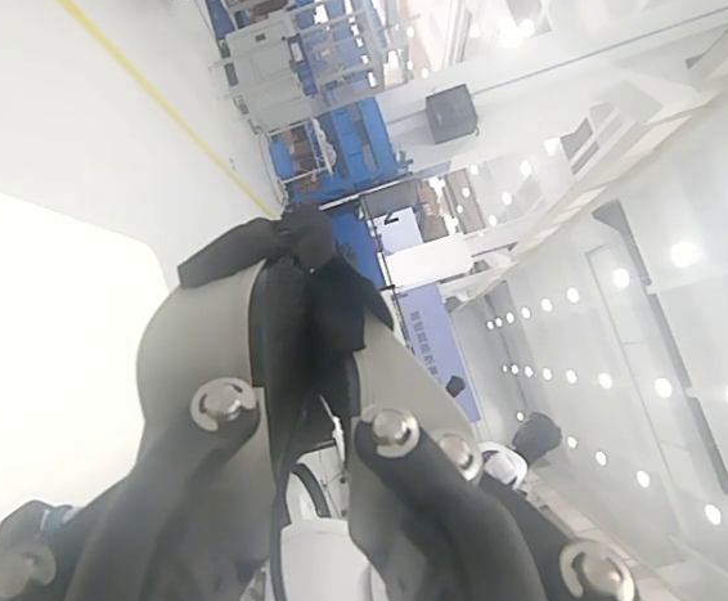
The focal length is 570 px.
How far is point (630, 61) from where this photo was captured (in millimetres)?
5351

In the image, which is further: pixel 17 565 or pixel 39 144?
pixel 39 144

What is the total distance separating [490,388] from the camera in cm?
731.9

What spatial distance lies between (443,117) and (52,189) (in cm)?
427.4

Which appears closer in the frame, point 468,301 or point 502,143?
point 502,143

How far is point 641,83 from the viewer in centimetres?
531.3

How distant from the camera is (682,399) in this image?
629.6 centimetres

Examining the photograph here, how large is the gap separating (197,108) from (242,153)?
2.997ft

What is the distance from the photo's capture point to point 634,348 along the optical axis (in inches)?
263.77

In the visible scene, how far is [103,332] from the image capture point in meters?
0.67

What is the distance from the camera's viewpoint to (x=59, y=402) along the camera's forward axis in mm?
555

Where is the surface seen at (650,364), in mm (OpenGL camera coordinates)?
(3088, -684, -6579)

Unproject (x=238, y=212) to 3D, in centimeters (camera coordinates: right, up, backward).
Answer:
(-95.7, 66.2, -419.3)

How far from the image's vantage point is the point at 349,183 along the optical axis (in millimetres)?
5683

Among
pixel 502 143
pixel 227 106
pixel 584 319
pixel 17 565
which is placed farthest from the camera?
pixel 584 319

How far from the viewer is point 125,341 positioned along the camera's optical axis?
0.72 m

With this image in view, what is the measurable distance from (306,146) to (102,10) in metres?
3.08

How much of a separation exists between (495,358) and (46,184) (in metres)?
6.23

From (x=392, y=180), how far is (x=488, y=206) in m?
1.86

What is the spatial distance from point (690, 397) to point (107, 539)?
7.05 meters

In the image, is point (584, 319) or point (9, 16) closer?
point (9, 16)

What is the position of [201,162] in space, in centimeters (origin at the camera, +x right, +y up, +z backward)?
(-106.7, 89.6, -359.5)

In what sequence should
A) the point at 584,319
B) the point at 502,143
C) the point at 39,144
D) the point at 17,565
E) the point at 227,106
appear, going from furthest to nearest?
1. the point at 584,319
2. the point at 502,143
3. the point at 227,106
4. the point at 39,144
5. the point at 17,565
